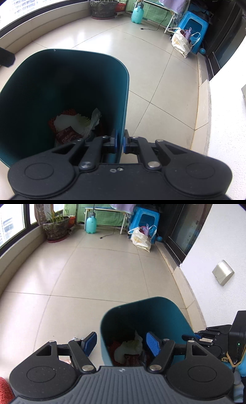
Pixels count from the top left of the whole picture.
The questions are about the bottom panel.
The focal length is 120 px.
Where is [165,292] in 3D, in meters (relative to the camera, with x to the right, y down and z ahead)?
(0.300, -0.098, 0.760)

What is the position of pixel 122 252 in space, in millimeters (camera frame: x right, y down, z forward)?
(0, -486, 960)

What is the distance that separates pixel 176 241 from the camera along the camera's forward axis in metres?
1.198

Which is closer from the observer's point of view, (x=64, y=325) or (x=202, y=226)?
(x=64, y=325)

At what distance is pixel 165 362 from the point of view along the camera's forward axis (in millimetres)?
63

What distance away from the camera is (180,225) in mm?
1003

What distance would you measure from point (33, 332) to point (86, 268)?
531 millimetres

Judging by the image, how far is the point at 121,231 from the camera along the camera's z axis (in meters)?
1.206

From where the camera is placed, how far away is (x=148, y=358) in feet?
1.241

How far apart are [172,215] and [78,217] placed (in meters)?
1.184

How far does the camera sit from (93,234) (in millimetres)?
1113

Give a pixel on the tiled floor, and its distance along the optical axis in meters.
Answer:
(92, 273), 0.719 meters

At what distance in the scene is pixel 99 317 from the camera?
0.548 meters

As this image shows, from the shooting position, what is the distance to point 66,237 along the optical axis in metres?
0.993

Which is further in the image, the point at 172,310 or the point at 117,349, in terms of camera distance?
the point at 117,349

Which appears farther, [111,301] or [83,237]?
[83,237]

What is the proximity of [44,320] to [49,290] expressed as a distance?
0.653 ft

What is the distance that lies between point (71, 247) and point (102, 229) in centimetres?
60.9
